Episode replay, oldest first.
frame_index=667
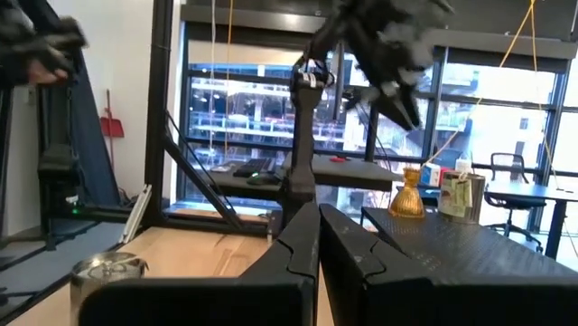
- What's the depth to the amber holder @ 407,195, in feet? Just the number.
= 1.9
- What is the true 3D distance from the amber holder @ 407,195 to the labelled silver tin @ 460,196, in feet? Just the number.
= 0.3
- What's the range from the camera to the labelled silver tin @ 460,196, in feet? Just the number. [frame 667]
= 1.8
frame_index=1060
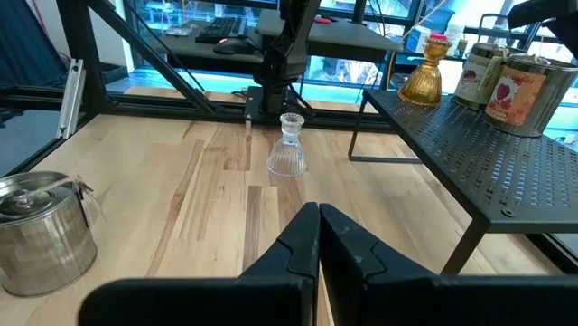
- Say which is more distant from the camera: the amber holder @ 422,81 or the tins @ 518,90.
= amber holder
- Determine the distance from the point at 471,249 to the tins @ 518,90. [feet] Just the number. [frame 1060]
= 0.8
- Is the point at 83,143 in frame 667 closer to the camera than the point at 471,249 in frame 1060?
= nope
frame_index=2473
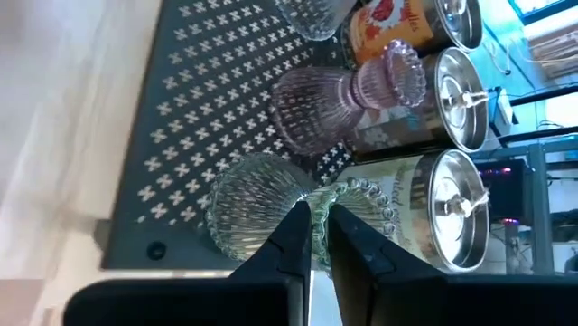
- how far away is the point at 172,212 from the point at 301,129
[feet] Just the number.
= 0.3
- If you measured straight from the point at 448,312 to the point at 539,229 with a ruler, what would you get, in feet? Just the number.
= 8.7
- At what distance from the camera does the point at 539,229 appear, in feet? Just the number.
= 6.7
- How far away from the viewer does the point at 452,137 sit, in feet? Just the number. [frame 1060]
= 1.2
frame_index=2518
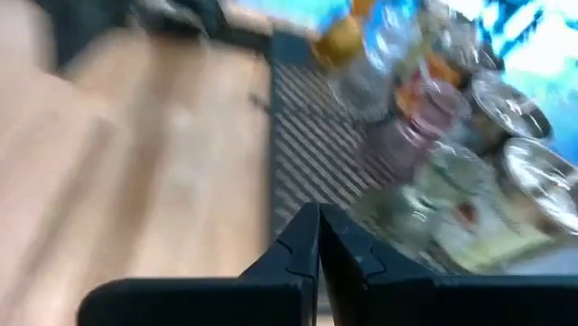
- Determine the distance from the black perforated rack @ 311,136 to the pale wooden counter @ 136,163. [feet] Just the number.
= 0.8
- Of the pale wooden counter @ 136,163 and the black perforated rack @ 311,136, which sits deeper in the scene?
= black perforated rack
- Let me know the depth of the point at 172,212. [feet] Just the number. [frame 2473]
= 0.5
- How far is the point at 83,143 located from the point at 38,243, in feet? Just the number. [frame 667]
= 3.2
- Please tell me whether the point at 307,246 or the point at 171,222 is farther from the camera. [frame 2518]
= point at 171,222
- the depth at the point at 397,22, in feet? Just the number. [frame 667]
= 1.4
